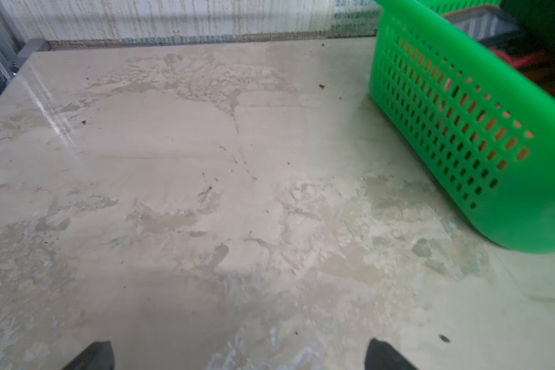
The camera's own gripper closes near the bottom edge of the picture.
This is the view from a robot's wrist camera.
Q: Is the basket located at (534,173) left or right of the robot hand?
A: right
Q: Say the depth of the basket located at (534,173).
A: 132 mm
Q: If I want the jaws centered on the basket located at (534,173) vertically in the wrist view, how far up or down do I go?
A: 41 mm up
